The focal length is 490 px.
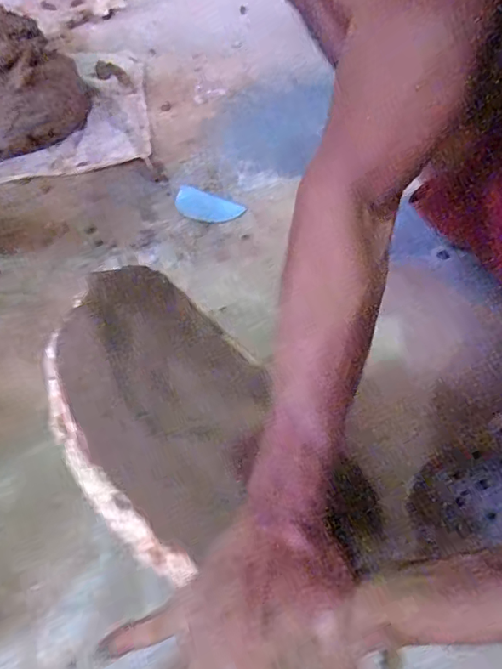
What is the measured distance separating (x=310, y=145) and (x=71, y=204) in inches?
16.22

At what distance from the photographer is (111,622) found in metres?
0.43

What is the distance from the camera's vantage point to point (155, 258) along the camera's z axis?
67.5 centimetres

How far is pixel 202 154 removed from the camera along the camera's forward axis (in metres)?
0.82

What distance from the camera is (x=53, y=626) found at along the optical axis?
0.43m

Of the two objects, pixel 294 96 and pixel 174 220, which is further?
pixel 294 96

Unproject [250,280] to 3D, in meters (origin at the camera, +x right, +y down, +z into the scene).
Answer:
(-0.001, -0.075, 0.654)

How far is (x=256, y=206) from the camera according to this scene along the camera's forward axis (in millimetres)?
732

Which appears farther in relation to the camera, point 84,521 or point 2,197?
point 2,197

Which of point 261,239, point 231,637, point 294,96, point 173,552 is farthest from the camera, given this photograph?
point 294,96

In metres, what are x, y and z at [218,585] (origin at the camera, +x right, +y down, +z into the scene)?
(-0.022, 0.160, 0.335)

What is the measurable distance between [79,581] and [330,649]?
0.26 meters

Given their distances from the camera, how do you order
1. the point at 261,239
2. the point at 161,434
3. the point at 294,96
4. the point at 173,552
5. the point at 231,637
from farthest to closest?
the point at 294,96 > the point at 261,239 > the point at 161,434 > the point at 173,552 > the point at 231,637

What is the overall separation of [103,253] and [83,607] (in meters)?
0.44

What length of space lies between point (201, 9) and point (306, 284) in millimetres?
1243

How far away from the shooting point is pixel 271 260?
0.67m

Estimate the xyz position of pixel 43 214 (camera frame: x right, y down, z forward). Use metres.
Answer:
(-0.325, -0.190, 0.734)

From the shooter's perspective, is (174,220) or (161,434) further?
(174,220)

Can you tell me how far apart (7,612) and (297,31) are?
1114mm

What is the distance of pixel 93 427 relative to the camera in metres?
0.46

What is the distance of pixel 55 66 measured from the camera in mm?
822

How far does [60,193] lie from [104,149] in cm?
11.8

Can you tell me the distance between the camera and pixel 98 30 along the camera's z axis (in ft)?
3.73
